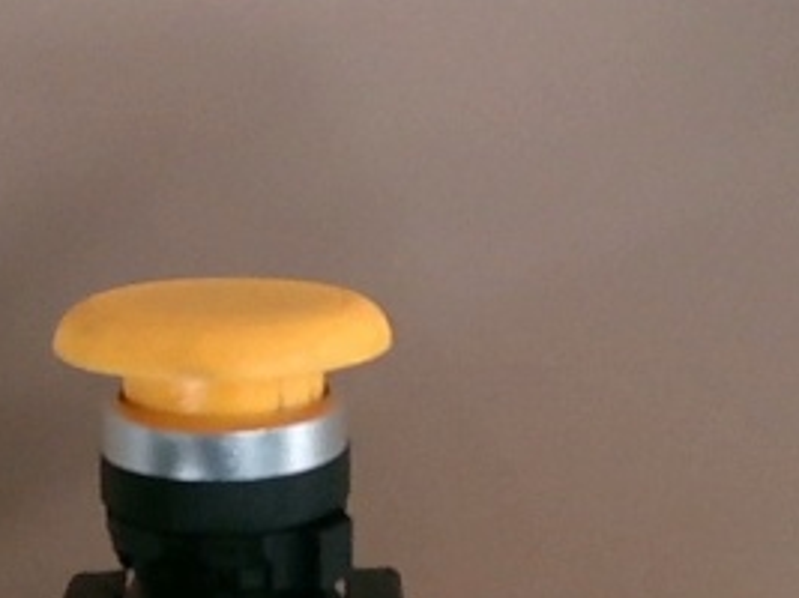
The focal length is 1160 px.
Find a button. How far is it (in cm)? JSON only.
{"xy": [219, 336], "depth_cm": 13.1}
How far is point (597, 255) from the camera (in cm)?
42.6
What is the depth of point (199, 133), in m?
0.41
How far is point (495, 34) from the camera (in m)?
0.41
